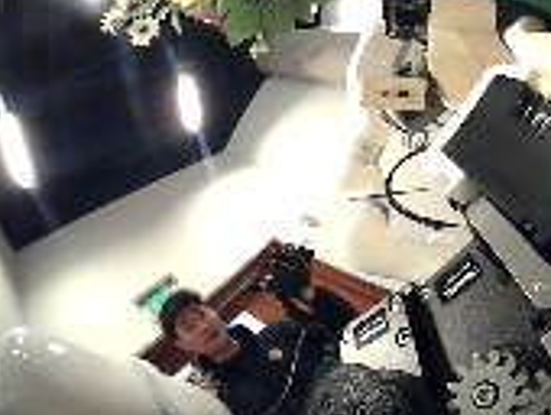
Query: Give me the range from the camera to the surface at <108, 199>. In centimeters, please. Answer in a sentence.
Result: Along the camera's viewing axis, the surface at <108, 199> is 277.2 centimeters out.
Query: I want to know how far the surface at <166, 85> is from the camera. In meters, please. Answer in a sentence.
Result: The distance between the lens and the surface at <166, 85> is 2.519 meters.
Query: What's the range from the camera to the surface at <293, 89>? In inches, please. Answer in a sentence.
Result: The surface at <293, 89> lies at roughly 115.1 inches from the camera.
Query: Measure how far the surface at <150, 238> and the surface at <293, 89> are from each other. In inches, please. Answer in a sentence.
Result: In the real scene, the surface at <150, 238> and the surface at <293, 89> are separated by 94.4 inches, point to point.
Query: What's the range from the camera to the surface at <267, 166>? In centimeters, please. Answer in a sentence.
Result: In camera coordinates, the surface at <267, 166> has a depth of 298.0 centimeters.
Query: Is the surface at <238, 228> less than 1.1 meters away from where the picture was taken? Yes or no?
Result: No
